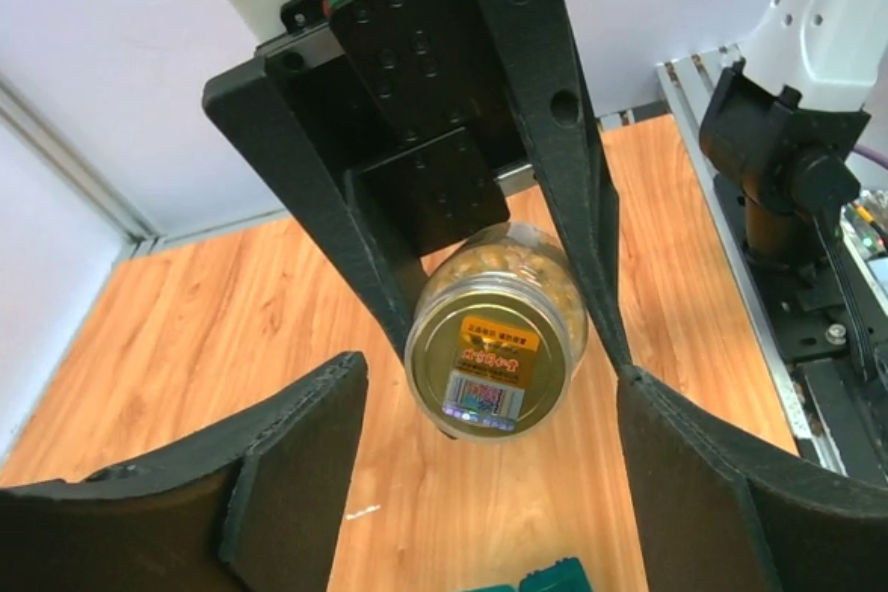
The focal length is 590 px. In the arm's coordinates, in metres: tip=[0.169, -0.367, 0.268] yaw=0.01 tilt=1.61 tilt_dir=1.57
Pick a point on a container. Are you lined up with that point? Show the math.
Container: pixel (499, 337)
Where the gripper would land if it went straight down: (489, 371)
Offset right in the image: about 0.007 m
Offset up in the image: about 0.000 m
Image right, in the arm's axes = (cos(yaw), sin(yaw)) = (cos(0.01), sin(0.01)) = (1.000, 0.010)
Image up, in the arm's axes = (-sin(yaw), cos(yaw)) = (-0.010, 1.000)
Move = offset right * image right + offset up * image up = 0.007 * (1.000, 0.010) + 0.000 * (-0.010, 1.000) = (0.007, 0.000) m
Goal = tip + move = (0.169, -0.367) + (0.007, 0.000) = (0.176, -0.367) m
Length of the move = sqrt(0.007^2 + 0.000^2) = 0.007 m
Lined up (within 0.02 m)? 0.007 < 0.02, so yes
